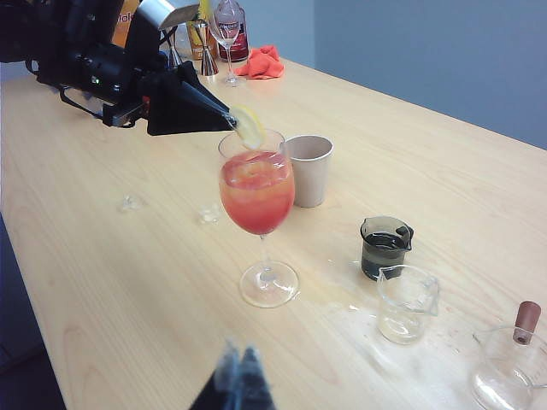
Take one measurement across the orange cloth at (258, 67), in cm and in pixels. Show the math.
True size ≈ 8.4 cm
Opposite edges: (258, 49), (258, 79)
Size in pixels = 79 - 49 = 30 px
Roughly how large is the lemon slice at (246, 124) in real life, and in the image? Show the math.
True size ≈ 4.6 cm
Opposite edges: (236, 106), (259, 146)
Size in pixels = sqrt((259 - 236)^2 + (146 - 106)^2) = 46 px
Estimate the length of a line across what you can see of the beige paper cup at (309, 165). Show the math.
True size ≈ 11.1 cm
Opposite edges: (309, 135), (309, 207)
Size in pixels = 207 - 135 = 72 px
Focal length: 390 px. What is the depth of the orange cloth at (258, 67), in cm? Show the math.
Distance from the camera = focal length * true size / size in pixels = 390 * 8.4 / 30 = 109.2 cm
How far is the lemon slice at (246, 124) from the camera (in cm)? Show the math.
Distance from the camera = focal length * true size / size in pixels = 390 * 4.6 / 46 = 39.0 cm
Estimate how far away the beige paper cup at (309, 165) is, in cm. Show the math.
Distance from the camera = focal length * true size / size in pixels = 390 * 11.1 / 72 = 60.1 cm
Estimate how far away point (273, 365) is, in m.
0.41
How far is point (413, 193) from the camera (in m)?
0.62
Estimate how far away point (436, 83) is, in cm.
160.5
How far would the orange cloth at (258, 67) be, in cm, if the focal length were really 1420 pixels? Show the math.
Distance from the camera = focal length * true size / size in pixels = 1420 * 8.4 / 30 = 397.6 cm
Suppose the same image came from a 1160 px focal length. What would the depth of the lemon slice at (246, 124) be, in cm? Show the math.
Distance from the camera = focal length * true size / size in pixels = 1160 * 4.6 / 46 = 116.0 cm
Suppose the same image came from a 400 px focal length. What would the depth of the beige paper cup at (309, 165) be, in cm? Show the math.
Distance from the camera = focal length * true size / size in pixels = 400 * 11.1 / 72 = 61.7 cm
